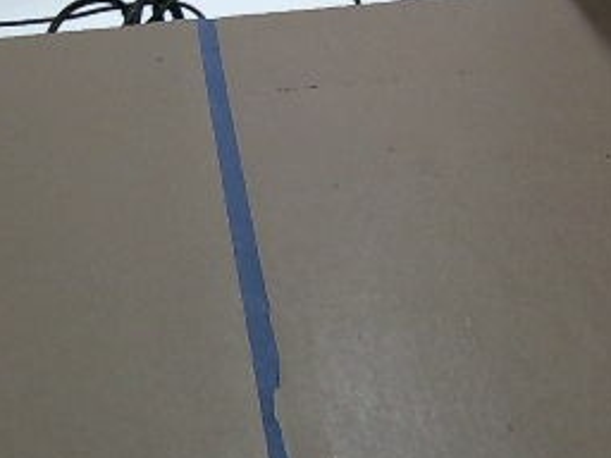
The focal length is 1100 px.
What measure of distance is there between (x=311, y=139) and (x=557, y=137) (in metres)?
0.116

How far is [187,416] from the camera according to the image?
39.9 centimetres

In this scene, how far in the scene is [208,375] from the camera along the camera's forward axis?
414 millimetres

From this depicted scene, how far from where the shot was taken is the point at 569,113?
1.775 ft

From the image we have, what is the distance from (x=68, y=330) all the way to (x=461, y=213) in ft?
0.575

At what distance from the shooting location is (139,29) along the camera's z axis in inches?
23.44

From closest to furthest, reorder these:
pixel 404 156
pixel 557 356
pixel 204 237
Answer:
pixel 557 356 < pixel 204 237 < pixel 404 156

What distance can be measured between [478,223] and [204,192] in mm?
121

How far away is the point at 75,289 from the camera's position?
446mm

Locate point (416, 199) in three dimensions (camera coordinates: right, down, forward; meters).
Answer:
(0.049, -0.013, 0.492)

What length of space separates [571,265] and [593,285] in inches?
0.50

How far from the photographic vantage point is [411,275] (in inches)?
17.94

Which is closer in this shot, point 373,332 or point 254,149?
point 373,332

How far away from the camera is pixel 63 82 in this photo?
558 millimetres

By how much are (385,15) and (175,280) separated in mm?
232

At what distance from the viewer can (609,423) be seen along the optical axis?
0.401 metres

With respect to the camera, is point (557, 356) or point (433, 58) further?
point (433, 58)

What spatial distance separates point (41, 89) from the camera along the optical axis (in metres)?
0.554

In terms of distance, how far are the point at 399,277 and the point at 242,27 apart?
0.207 m

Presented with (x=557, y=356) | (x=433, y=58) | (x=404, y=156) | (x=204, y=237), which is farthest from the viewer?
(x=433, y=58)

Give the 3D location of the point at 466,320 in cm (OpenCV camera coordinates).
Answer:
(6.2, 3.5, 43.7)

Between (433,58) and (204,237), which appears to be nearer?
(204,237)

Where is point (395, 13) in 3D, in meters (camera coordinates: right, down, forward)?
(0.050, -0.120, 0.609)
